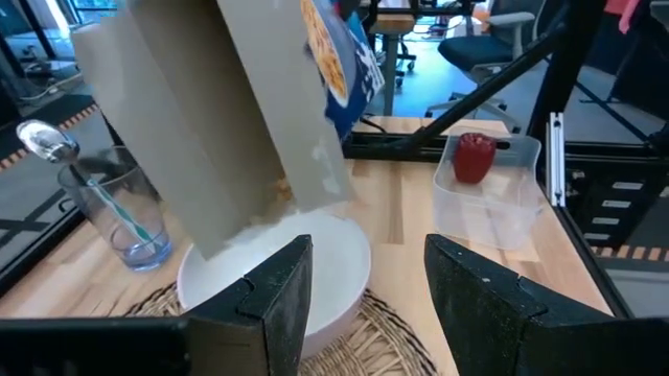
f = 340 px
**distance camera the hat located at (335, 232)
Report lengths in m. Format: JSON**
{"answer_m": null}

**How far are pixel (297, 300) and pixel (164, 307) from each other (m)? Format: JSON**
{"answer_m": 0.384}

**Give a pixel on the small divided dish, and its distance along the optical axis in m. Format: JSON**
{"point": null, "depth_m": null}

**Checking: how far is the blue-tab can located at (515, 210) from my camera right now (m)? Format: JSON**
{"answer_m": null}

**At which pixel can you see the bowl, and how far away, in m? Format: JSON**
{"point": [337, 274], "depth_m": 0.385}

